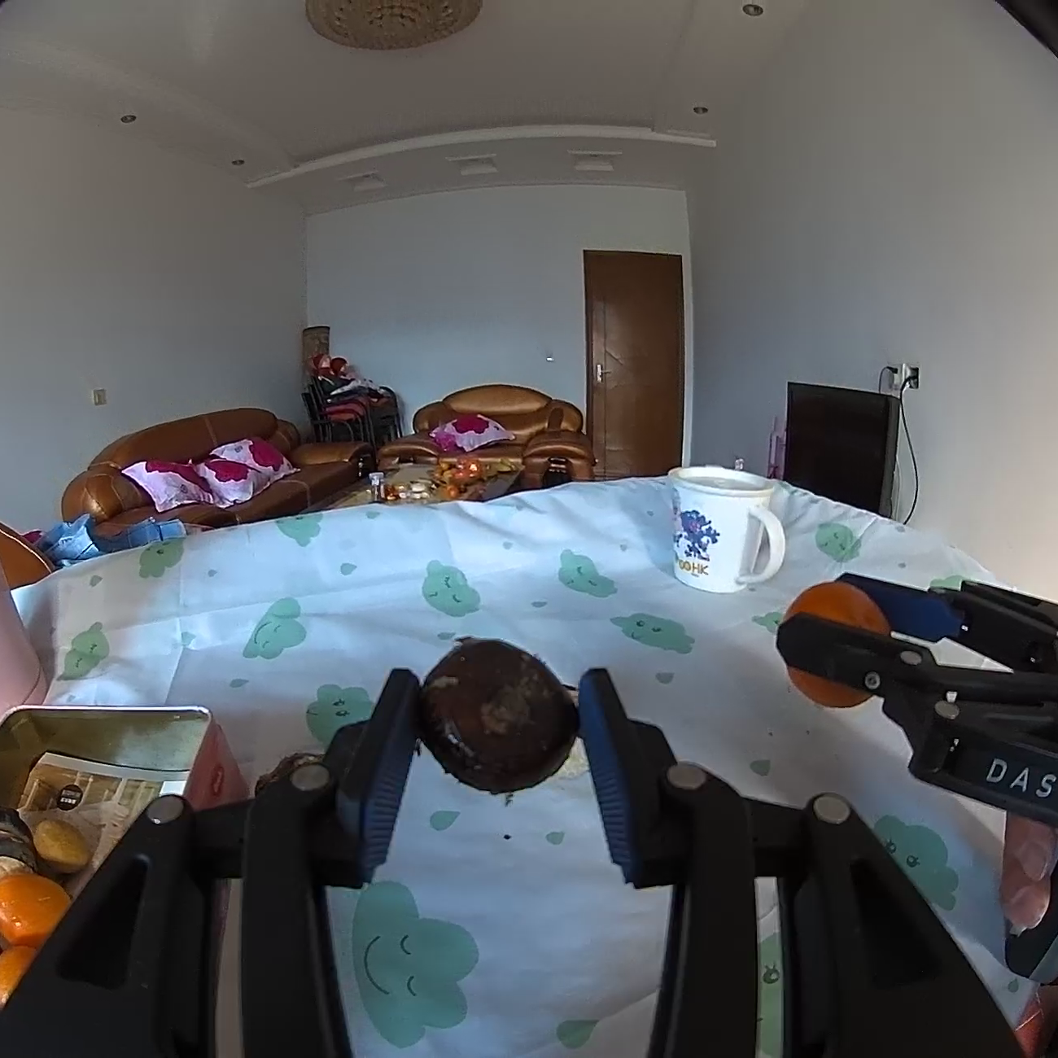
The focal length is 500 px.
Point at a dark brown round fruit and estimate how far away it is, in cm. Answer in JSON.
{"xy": [496, 714], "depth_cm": 10.8}
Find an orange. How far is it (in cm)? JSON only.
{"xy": [831, 601], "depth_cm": 14.6}
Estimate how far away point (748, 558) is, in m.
0.390
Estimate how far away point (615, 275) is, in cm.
378.1
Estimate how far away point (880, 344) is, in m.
1.296
